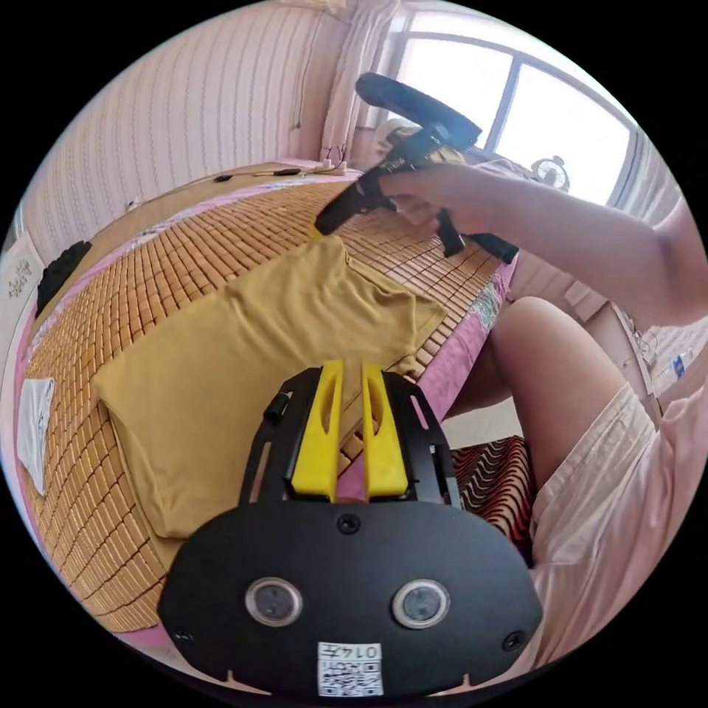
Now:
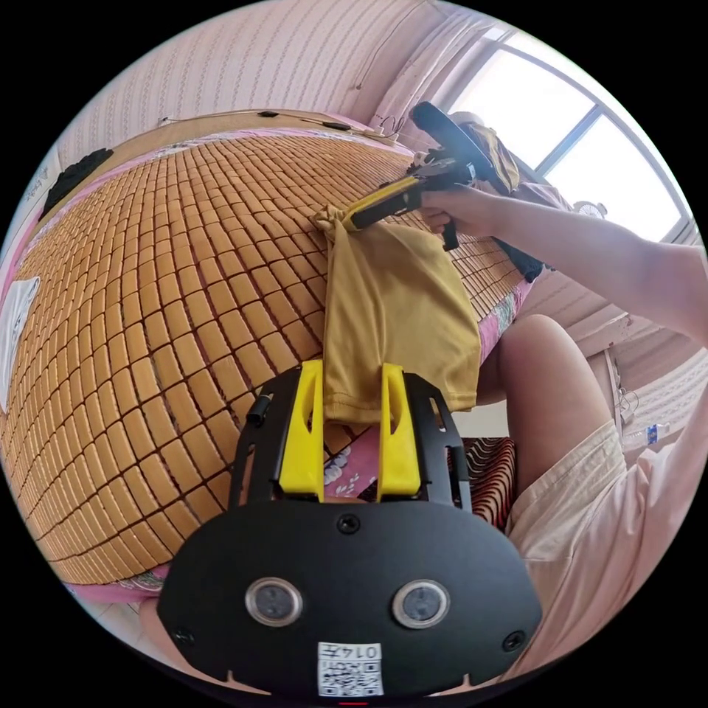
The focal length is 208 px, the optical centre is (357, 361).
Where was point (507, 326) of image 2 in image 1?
[494, 318]
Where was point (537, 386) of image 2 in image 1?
[535, 373]
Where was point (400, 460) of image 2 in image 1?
moved
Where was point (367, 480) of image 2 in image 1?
hidden
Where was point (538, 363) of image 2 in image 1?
[531, 348]
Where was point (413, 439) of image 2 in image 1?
moved
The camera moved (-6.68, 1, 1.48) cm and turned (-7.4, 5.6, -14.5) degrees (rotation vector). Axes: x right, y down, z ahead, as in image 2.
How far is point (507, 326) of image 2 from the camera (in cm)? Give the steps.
In image 1: (494, 318)
Lens distortion: too large to triangulate
Depth by eye ≈ 45.4 cm
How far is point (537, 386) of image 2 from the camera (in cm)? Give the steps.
In image 1: (535, 373)
Lens distortion: too large to triangulate
Depth by eye ≈ 30.6 cm
